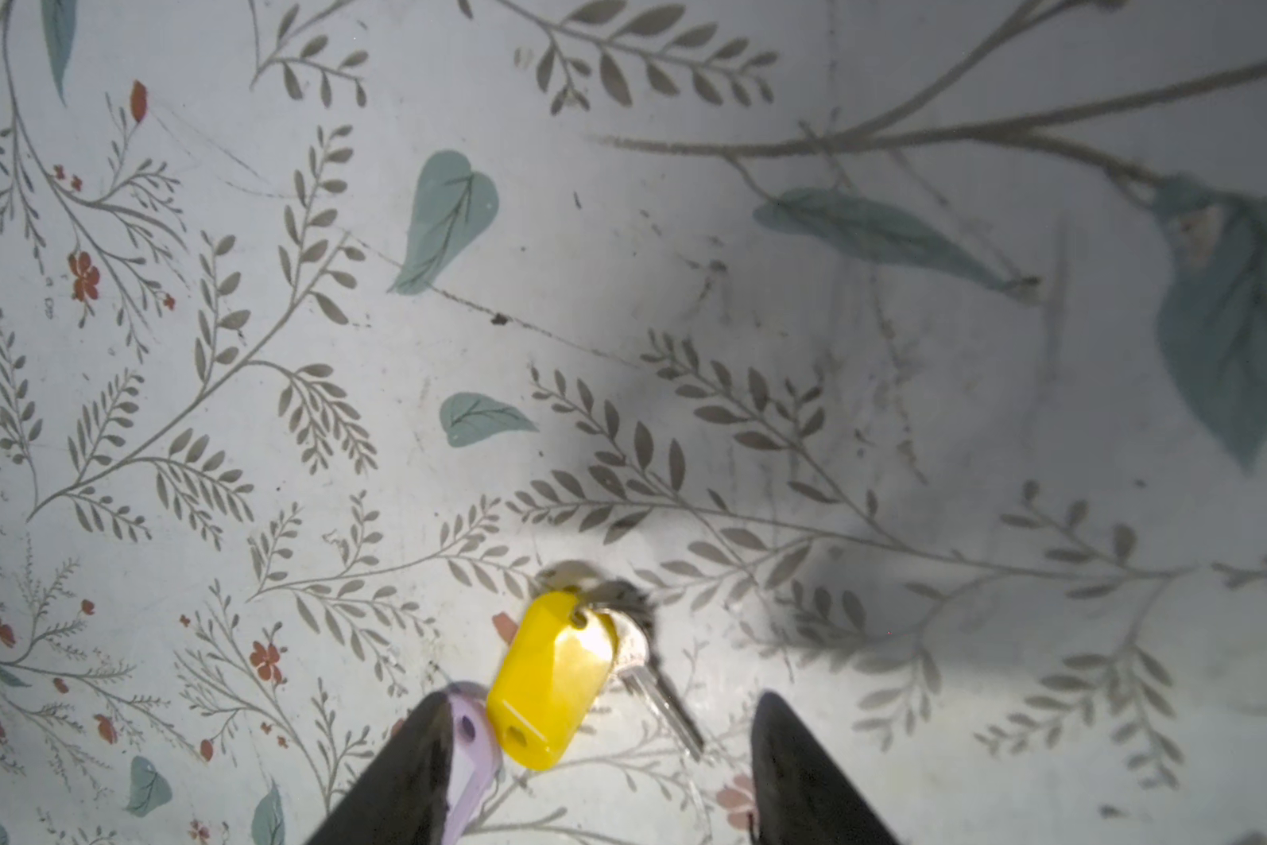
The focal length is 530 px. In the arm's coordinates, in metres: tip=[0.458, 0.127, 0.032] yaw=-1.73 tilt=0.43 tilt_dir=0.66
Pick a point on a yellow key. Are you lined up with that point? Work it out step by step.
Yellow key: at (559, 657)
Going straight down, the gripper lands at: (641, 659)
Gap right in the picture ~ -0.017 m
Gap up in the picture ~ -0.001 m
Picture right, in the arm's axes = (cos(yaw), sin(yaw)) = (cos(-1.73), sin(-1.73)) = (-0.159, -0.987)
Picture up, in the arm's axes = (-sin(yaw), cos(yaw)) = (0.987, -0.159)
Move = gap right * picture right + gap up * picture up = -0.017 * (-0.159, -0.987) + (-0.001) * (0.987, -0.159) = (0.002, 0.017) m
Goal = tip + move = (0.458, 0.127) + (0.002, 0.017) = (0.460, 0.144) m
Length of the move = sqrt(0.002**2 + 0.017**2) = 0.017 m
Lined up (within 0.02 m)? 0.017 < 0.02, so yes
